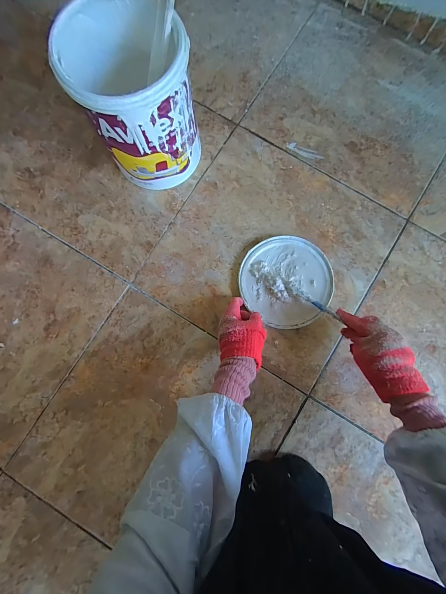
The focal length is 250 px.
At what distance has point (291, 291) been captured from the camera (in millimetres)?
463

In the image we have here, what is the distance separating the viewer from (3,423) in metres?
0.461

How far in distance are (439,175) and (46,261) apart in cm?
81.1

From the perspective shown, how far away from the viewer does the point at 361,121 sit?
53.9 centimetres

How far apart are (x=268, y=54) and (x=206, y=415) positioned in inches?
28.78

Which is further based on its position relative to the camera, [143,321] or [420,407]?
[143,321]

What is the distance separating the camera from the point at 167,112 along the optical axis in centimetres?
38.6

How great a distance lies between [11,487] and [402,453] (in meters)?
0.641

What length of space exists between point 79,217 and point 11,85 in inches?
13.75

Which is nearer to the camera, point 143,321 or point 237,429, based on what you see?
point 237,429

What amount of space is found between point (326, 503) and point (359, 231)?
19.57 inches

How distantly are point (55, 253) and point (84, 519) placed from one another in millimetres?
495

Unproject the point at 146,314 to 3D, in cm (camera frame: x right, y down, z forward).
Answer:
(-14.6, 3.6, 48.9)

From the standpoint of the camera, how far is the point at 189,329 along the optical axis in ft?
1.572

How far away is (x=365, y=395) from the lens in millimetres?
444

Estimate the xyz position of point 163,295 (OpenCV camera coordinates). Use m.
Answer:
(-0.115, 0.001, 0.493)

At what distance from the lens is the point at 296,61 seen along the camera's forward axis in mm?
571

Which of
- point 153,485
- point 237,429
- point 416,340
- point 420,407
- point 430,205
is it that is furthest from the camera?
point 430,205

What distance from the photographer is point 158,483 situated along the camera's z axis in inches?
9.66

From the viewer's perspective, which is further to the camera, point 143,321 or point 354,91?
point 354,91

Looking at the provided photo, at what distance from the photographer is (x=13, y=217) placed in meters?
0.533

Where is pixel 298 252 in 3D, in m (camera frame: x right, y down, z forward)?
(0.147, -0.084, 0.490)

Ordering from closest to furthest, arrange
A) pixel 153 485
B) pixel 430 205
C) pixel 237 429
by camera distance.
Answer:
pixel 153 485
pixel 237 429
pixel 430 205
